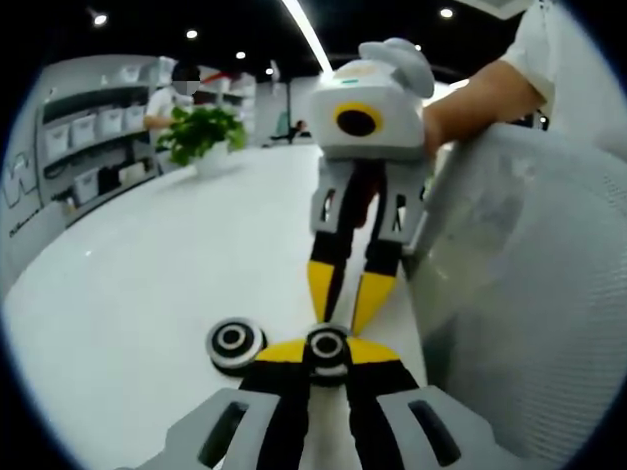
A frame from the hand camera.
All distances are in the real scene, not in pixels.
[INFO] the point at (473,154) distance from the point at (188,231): 421 millimeters
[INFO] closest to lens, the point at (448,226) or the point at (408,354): the point at (408,354)
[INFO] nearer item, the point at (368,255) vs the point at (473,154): the point at (368,255)
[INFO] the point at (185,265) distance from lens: 230 millimeters
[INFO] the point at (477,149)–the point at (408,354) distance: 218 millimeters
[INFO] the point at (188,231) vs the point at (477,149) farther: the point at (188,231)
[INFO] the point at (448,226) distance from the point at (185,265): 310 millimeters
